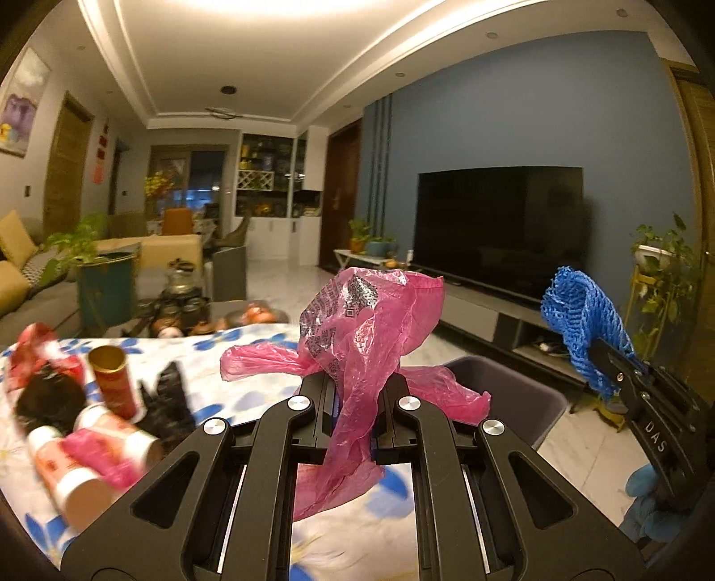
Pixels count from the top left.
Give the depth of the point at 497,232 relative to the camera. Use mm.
I'd say 1597mm.
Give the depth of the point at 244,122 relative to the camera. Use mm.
I'd say 3948mm.
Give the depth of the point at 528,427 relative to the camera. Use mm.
I'd say 350mm.
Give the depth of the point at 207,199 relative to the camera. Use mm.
I'd say 4146mm.
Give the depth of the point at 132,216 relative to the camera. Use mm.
I'd say 2120mm.
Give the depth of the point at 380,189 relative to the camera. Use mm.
I'd say 2996mm.
